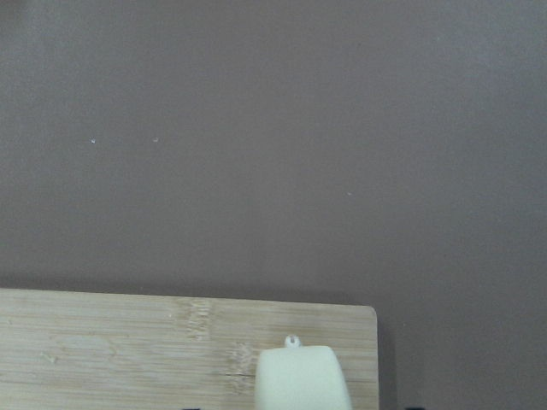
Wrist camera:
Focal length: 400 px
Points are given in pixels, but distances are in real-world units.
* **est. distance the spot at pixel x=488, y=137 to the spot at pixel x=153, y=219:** 19.9 cm
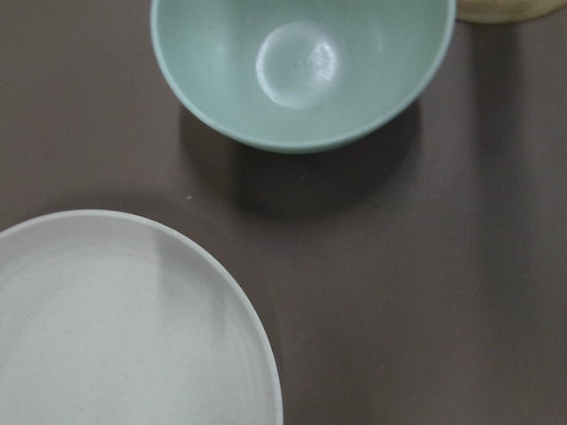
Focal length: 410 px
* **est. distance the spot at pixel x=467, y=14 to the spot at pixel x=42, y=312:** 28.8 cm
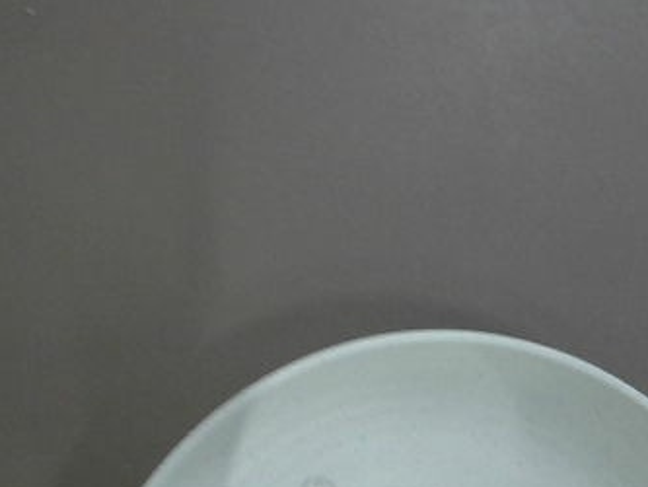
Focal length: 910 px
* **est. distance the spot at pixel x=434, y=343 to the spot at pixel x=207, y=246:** 7.6 cm
